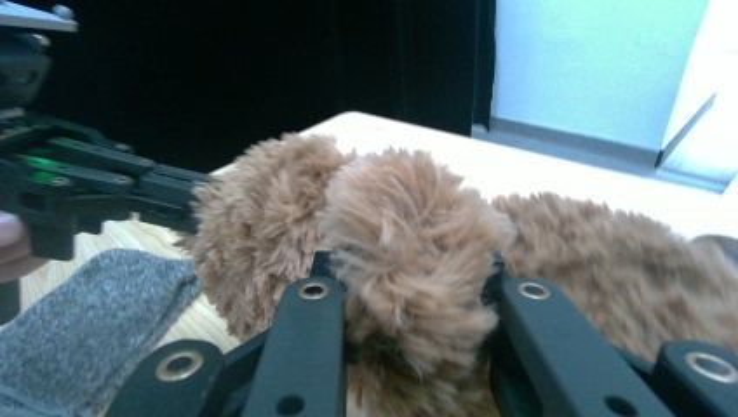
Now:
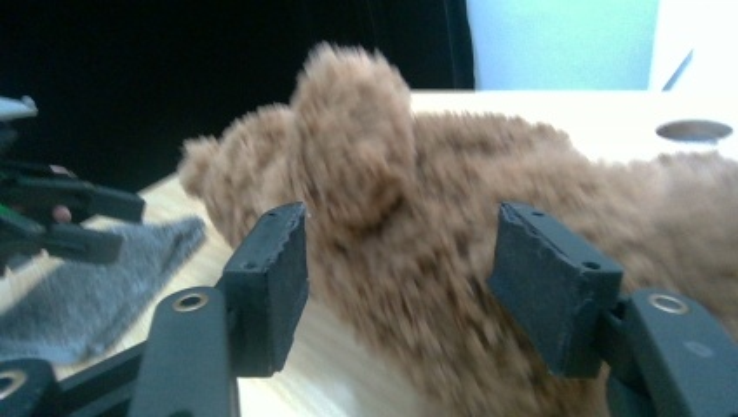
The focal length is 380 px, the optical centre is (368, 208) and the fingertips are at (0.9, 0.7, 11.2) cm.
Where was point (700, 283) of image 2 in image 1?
out of view
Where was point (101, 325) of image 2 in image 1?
[92, 384]
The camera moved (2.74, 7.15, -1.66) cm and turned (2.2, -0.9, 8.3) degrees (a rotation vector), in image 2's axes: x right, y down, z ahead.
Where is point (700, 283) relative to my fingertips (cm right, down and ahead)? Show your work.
Same point in image 1: out of view, so can't triangulate
Depth by eye ≈ 9.7 cm
Right of the camera = (x - centre x) × depth / focal length = (700 - 368) × 9.7 / 380 = 8.5 cm
Down from the camera = (y - centre y) × depth / focal length = (283 - 208) × 9.7 / 380 = 1.9 cm
Offset = (right, down, depth) - fingertips = (8.5, 1.9, 9.7) - (0.9, 0.7, 11.2) = (7.6, 1.2, -1.5) cm
Between the fingers? no
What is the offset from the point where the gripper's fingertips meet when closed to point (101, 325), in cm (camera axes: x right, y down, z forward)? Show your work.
Same point in image 1: (92, 384)
Lens distortion: small
Corrected for the turn = (92, 384) rotated by (-2.2, 0.9, -8.3) degrees = (125, 438)
Disparity in y = 438 - 325 = 113 px
Pixels from centre = 438 - 208 = 230 px
Depth = (focal length × move down - pixels from centre × move ahead) / disparity = (380 × 7.15 - 230 × (-1.66)) / 113 = (2717 - (-381.8)) / 113 = 3098.8 / 113 = 27.4 cm
Right of the camera ≈ -19.5 cm
Down from the camera ≈ 8.6 cm
Offset = (right, down, depth) - fingertips = (-19.5, 8.6, 27.4) - (0.9, 0.7, 11.2) = (-20.4, 7.9, 16.2) cm
Between the fingers? no
